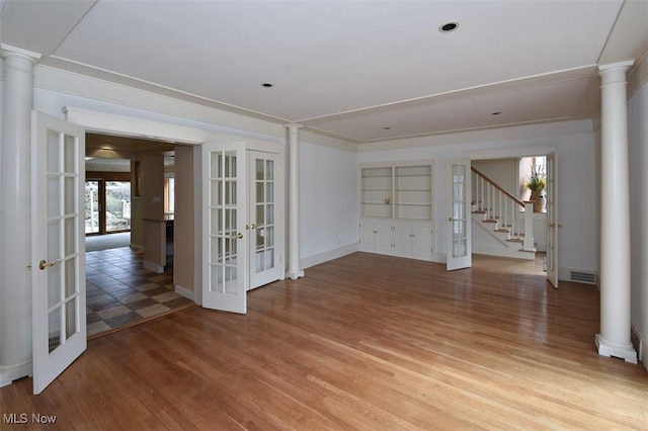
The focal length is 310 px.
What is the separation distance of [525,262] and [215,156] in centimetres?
667

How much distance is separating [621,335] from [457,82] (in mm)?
2918

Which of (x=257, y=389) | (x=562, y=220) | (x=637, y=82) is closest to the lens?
(x=257, y=389)

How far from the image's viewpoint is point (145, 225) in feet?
20.8

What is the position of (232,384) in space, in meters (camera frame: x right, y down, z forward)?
(-0.73, 1.35, 2.45)

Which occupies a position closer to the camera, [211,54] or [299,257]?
[211,54]

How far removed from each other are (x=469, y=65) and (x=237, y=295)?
364 cm

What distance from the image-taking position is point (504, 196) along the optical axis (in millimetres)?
7598

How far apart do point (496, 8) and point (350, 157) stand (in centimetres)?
554

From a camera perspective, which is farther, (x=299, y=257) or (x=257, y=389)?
(x=299, y=257)

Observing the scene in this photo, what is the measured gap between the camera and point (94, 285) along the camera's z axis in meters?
5.03

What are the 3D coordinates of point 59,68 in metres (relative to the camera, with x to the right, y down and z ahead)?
(-2.52, -1.40, 2.92)

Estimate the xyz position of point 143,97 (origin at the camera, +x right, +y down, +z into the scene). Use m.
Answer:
(-2.09, -1.37, 3.56)

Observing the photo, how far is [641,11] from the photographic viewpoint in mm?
2039

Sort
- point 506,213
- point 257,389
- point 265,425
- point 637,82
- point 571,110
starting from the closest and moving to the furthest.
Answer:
point 265,425 < point 257,389 < point 637,82 < point 571,110 < point 506,213

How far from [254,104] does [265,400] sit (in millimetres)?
3526

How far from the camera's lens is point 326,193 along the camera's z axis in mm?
6754

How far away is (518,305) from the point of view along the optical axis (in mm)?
4172

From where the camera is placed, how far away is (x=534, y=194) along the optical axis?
8.09 m

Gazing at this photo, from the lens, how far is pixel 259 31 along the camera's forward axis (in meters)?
2.32

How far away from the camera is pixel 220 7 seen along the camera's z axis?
2.02m

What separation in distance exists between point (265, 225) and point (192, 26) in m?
3.17
